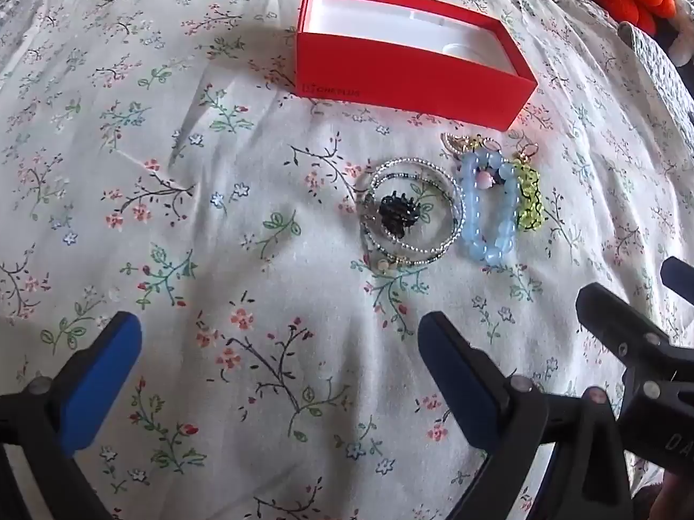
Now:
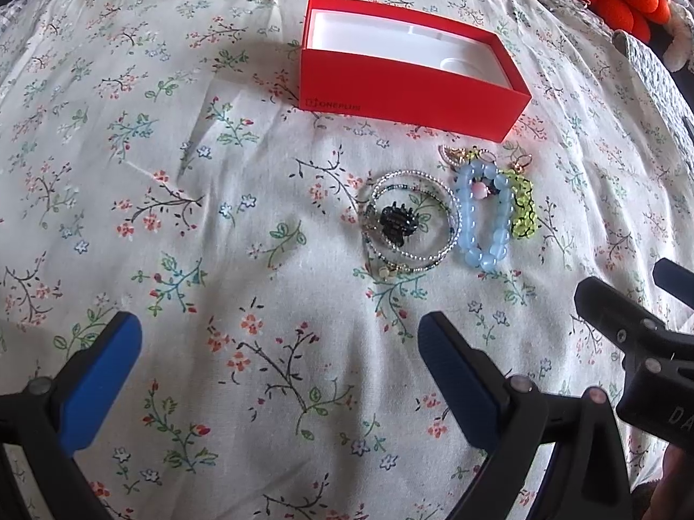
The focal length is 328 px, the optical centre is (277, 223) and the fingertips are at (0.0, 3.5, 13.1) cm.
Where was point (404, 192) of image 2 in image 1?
[405, 180]
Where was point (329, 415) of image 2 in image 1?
[323, 416]
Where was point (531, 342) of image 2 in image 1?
[538, 340]
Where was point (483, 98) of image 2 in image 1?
[488, 84]
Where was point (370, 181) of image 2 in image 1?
[369, 169]
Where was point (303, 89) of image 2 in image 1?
[299, 73]
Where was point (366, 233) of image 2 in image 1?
[364, 223]
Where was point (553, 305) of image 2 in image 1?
[560, 302]
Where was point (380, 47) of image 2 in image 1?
[380, 31]
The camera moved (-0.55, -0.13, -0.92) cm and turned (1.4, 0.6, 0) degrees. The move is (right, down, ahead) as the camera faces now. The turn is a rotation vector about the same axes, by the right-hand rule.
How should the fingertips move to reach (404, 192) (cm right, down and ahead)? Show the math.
In image 1: (405, 180)
Lens distortion: small
With the camera's turn undone = (405, 180) rotated by (-1.4, -0.6, 0) degrees = (401, 188)
Disparity in y = 188 - 192 = -4 px, too small to triangulate
Depth by eye ≈ 20.4 cm
Right of the camera ≈ 8.4 cm
Down from the camera ≈ -2.0 cm
From the fingertips = (right, down, depth) - fingertips = (8.4, -2.0, 20.4) - (0.0, 3.5, 13.1) = (8.4, -5.5, 7.3) cm
Would closing now pinch that exact spot? no
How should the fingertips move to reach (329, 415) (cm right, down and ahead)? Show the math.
In image 1: (323, 416)
Lens distortion: too large to triangulate
Depth by eye ≈ 14.0 cm
Right of the camera ≈ 2.6 cm
Down from the camera ≈ 9.5 cm
From the fingertips = (right, down, depth) - fingertips = (2.6, 9.5, 14.0) - (0.0, 3.5, 13.1) = (2.6, 6.0, 0.9) cm
Would closing now pinch that exact spot? no
